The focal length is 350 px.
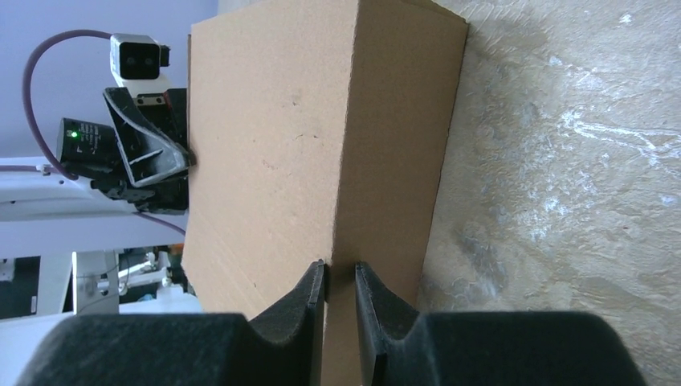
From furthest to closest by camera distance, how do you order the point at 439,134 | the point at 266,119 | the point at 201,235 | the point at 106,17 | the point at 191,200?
the point at 106,17 → the point at 191,200 → the point at 201,235 → the point at 266,119 → the point at 439,134

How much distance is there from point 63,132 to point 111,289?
1.19 meters

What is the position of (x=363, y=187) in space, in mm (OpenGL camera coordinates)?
(7, 4, -146)

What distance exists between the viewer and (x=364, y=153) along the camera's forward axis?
5.61 inches

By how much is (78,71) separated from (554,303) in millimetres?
888

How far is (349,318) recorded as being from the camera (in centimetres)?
16.1

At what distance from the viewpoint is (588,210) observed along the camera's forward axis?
0.11 m

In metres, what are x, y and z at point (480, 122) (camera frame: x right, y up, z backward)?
(0.057, 0.032, -0.148)

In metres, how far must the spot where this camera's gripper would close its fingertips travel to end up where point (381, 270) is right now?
0.03

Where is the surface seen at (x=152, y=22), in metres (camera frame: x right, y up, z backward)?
(-0.387, 0.348, -0.688)

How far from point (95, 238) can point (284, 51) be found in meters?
0.85

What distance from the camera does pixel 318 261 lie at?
14.5 cm

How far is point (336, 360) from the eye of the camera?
16.1 centimetres

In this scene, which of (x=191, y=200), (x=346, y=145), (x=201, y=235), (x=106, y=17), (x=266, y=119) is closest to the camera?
(x=346, y=145)

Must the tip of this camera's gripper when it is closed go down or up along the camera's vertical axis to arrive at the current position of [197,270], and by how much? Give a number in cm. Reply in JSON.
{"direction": "down", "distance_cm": 4.5}

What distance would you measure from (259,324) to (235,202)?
0.18 m

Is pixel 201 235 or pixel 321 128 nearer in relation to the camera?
pixel 321 128

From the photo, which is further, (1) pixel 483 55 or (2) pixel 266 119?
(2) pixel 266 119

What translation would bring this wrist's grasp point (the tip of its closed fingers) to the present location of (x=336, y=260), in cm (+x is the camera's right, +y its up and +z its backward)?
(-0.2, -0.1, -0.1)

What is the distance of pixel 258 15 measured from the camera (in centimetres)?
19.5

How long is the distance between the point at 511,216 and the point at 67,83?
0.88 m

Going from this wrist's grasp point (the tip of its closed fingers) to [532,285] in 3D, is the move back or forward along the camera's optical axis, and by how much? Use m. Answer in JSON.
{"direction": "back", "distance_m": 0.019}

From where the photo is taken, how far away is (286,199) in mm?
179

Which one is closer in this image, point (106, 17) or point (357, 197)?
point (357, 197)

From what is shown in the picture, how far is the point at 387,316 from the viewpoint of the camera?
8.4 cm

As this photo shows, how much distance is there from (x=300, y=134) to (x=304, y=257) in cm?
5.8

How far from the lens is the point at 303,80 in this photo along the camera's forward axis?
159 millimetres
